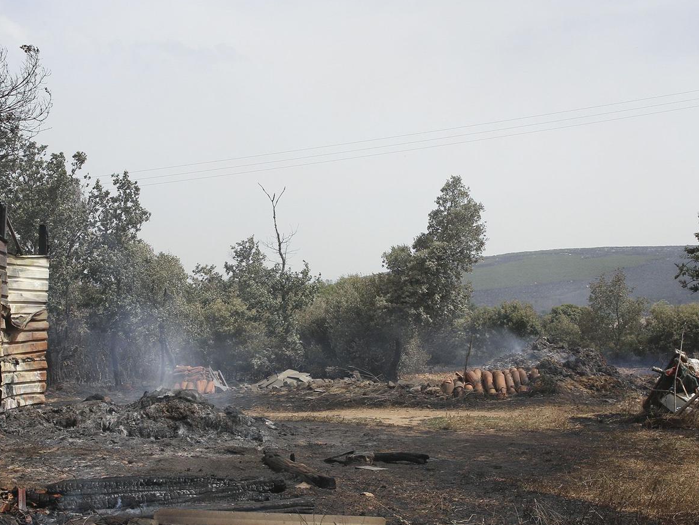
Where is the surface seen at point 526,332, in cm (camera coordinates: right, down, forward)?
(997, 398, 4221)

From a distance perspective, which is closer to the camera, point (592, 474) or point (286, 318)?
point (592, 474)

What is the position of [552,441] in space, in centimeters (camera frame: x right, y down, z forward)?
(379, 337, 1393)

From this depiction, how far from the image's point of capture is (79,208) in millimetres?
26948

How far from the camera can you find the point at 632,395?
21917mm

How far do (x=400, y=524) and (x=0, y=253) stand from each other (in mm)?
6517

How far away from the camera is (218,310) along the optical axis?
35698mm

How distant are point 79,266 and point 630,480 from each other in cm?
2257

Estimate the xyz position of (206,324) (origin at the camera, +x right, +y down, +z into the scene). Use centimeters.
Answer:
(-702, 304, 3549)

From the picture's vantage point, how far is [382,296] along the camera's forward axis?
31.0 meters

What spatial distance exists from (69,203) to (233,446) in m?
16.5

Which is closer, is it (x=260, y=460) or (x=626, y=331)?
(x=260, y=460)

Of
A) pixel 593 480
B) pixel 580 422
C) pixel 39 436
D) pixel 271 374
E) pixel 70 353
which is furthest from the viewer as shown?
pixel 271 374

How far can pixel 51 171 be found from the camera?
2583 cm

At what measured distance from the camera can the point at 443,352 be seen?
38.9 metres

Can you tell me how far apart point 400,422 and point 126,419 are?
22.1 feet

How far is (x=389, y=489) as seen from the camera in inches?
362

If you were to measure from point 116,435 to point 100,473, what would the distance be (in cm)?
386

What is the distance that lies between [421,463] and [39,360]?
27.7ft

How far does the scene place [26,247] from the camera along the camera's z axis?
2527 centimetres

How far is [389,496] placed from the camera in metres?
8.74

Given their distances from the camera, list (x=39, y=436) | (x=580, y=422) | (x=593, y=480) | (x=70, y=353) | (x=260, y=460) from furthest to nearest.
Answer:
(x=70, y=353) > (x=580, y=422) > (x=39, y=436) > (x=260, y=460) > (x=593, y=480)

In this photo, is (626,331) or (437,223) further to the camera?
(626,331)
